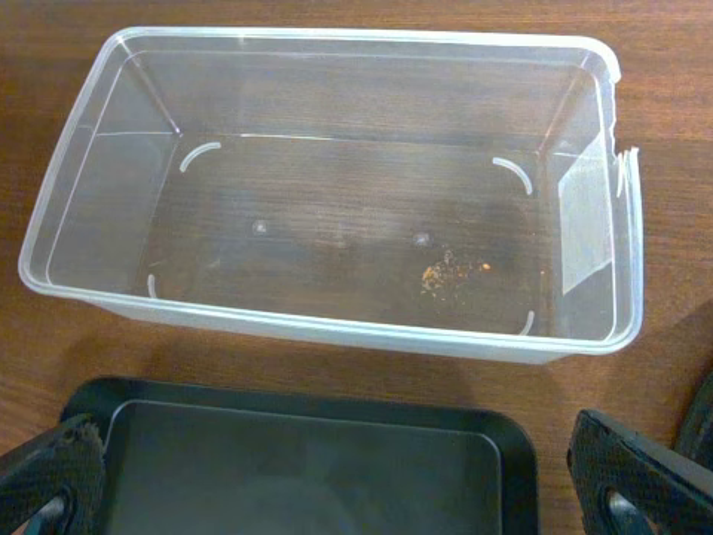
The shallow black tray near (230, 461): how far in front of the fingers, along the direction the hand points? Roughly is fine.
15 cm
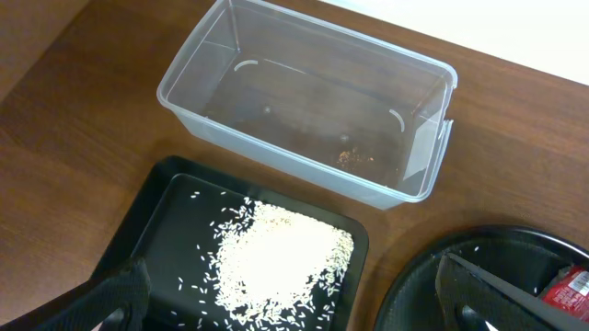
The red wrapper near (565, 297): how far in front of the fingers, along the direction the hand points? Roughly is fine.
17 cm
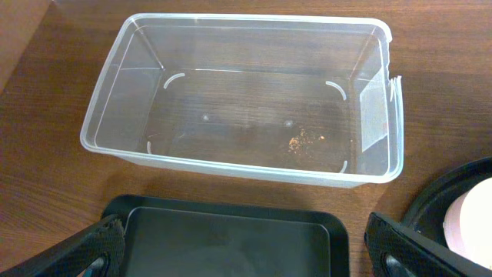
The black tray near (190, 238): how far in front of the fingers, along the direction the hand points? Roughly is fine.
14 cm
